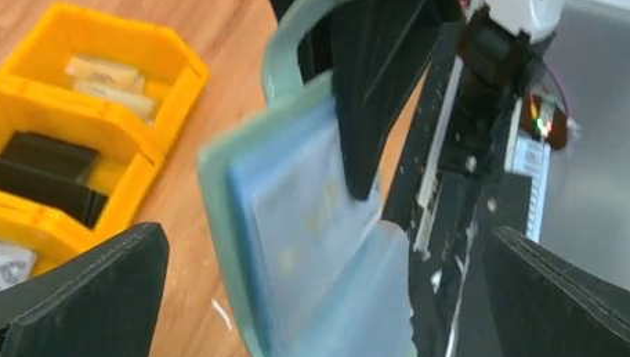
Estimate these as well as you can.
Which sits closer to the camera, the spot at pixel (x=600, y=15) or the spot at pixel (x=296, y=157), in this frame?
The spot at pixel (x=296, y=157)

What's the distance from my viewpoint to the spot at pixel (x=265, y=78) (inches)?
Around 7.4 inches

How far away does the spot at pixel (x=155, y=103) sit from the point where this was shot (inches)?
Around 25.4 inches

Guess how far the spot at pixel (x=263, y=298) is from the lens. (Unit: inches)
Around 6.9 inches

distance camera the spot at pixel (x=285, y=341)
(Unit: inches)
Around 7.3 inches

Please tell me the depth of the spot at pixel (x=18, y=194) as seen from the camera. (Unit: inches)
Around 22.4 inches

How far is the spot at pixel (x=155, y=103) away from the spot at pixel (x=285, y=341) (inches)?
Around 19.9 inches

